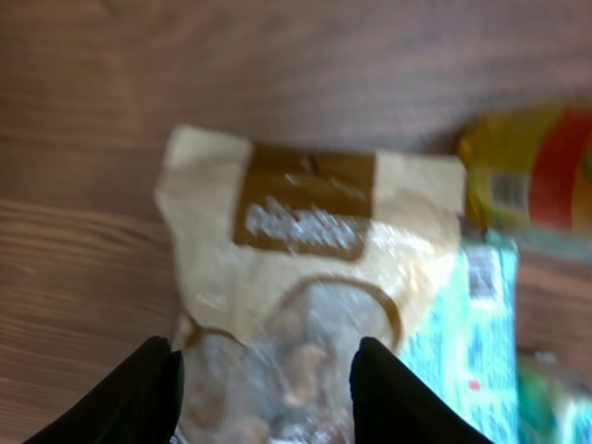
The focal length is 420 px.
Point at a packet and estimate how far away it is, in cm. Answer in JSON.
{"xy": [317, 238], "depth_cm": 21.1}
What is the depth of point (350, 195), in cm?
21.5
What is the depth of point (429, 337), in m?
0.22
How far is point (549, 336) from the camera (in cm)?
23.8
